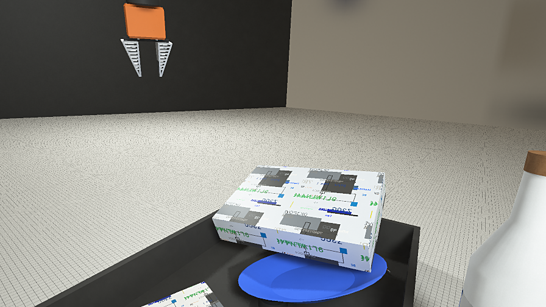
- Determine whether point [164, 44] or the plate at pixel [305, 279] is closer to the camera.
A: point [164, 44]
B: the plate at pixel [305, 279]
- B
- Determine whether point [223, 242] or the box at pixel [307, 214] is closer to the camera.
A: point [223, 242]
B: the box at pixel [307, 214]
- B
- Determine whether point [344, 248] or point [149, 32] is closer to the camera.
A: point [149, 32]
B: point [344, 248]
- B
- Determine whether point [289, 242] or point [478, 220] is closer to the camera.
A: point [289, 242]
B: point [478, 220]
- A
